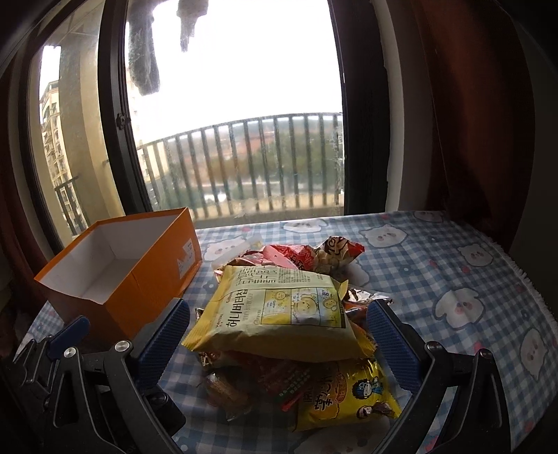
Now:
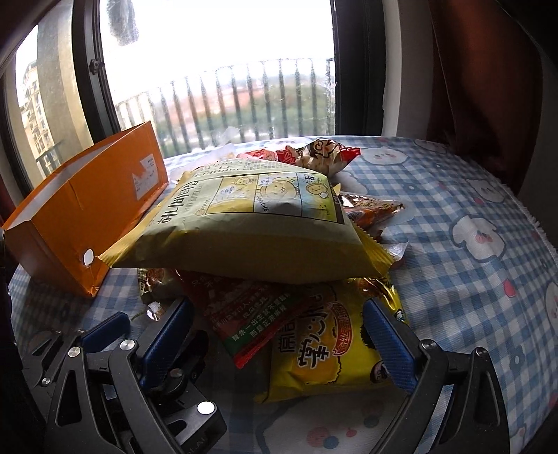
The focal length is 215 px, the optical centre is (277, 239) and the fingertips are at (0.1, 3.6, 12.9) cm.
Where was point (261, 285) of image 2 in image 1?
[294, 363]
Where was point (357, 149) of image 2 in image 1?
[361, 248]
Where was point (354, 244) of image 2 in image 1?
[352, 340]
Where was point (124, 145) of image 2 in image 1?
[170, 235]
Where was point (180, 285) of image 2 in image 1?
[233, 359]
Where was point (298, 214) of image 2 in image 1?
[317, 324]
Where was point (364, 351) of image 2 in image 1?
[353, 400]
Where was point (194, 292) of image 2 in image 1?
[249, 367]
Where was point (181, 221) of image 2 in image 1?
[244, 327]
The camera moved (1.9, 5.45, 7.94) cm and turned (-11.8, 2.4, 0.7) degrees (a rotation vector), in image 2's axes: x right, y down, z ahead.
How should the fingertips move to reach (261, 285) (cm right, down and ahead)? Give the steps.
Match in image 1: (294, 363)
Lens distortion: too large to triangulate
Depth ≈ 12.6 cm
Right of the camera = (x - centre x) · depth / focal length = (261 - 277) · 12.6 / 215 = -0.9 cm
Down from the camera = (y - centre y) · depth / focal length = (285 - 239) · 12.6 / 215 = 2.7 cm
From the fingertips = (right, down, depth) - fingertips = (-0.9, 2.7, 12.6) - (0.1, 3.6, 12.9) = (-1.0, -0.9, -0.3) cm
Between the fingers? yes
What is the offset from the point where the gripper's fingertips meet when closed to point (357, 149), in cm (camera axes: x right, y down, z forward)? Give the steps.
Match in image 1: (361, 248)
Lens distortion: too large to triangulate
Depth ≈ 23.1 cm
Right of the camera ≈ 9.6 cm
Down from the camera ≈ -10.8 cm
From the fingertips = (right, down, depth) - fingertips = (9.6, -10.8, 23.1) - (0.1, 3.6, 12.9) = (9.5, -14.4, 10.2) cm
Between the fingers? no
